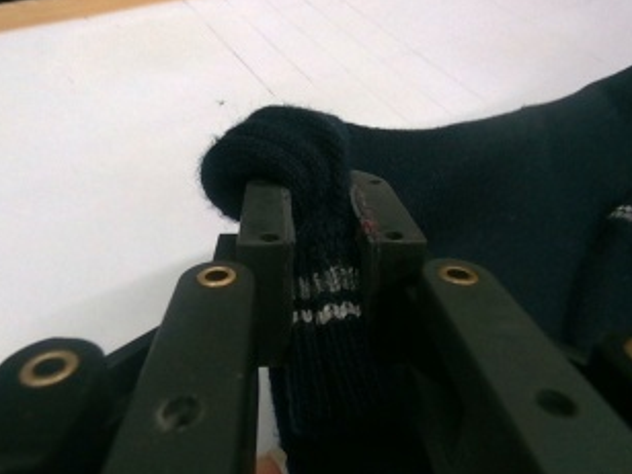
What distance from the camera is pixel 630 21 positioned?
39.5 centimetres

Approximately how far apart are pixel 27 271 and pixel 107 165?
0.235 ft

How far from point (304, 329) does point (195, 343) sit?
39 mm

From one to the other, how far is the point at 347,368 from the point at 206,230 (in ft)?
0.424

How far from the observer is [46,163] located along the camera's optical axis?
228 millimetres

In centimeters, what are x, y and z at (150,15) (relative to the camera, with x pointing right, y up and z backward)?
(-12.9, 17.3, -33.9)

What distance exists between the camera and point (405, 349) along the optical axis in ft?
0.302

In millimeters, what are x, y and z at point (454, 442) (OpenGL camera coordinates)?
(21, -31, -69)

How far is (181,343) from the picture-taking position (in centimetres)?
6.2

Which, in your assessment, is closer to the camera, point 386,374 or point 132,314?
point 386,374

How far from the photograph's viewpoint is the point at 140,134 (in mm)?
248

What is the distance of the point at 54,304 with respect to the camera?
17.7 cm

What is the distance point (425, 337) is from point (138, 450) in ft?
0.167

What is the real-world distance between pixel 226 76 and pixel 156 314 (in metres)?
0.178

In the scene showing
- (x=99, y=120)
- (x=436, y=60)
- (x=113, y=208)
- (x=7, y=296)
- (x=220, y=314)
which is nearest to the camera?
(x=220, y=314)

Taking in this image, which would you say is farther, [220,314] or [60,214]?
[60,214]

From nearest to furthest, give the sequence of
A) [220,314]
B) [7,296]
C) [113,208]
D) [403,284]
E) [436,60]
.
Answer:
1. [220,314]
2. [403,284]
3. [7,296]
4. [113,208]
5. [436,60]

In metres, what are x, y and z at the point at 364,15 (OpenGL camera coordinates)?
(0.039, 0.180, -0.364)

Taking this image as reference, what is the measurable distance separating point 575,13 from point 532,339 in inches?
17.22

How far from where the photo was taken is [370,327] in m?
0.096

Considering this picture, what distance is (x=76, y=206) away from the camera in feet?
0.692

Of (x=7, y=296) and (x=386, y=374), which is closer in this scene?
(x=386, y=374)

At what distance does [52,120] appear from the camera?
0.822ft
